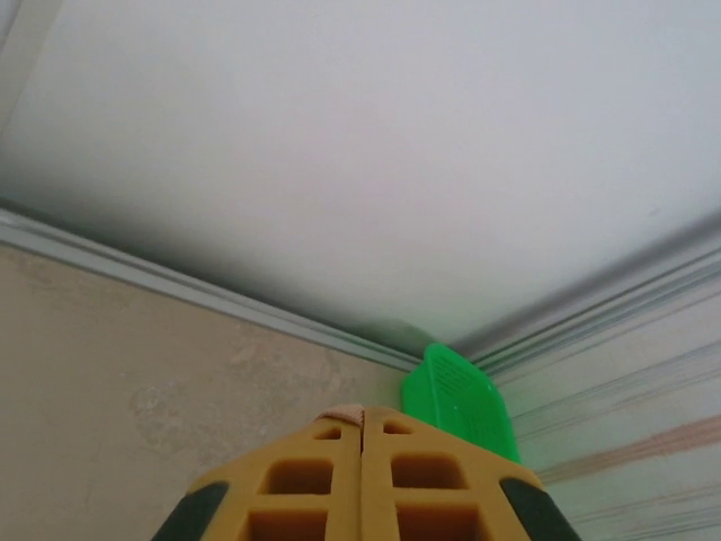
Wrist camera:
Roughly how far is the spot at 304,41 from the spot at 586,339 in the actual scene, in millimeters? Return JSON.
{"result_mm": 756}
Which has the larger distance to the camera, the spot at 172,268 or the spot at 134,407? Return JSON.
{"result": "spot at 172,268"}
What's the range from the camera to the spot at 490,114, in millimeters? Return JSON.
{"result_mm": 537}
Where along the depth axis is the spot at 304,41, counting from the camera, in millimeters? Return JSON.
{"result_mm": 437}
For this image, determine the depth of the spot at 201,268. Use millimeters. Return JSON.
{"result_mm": 688}
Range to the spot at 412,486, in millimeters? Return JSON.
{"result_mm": 73}
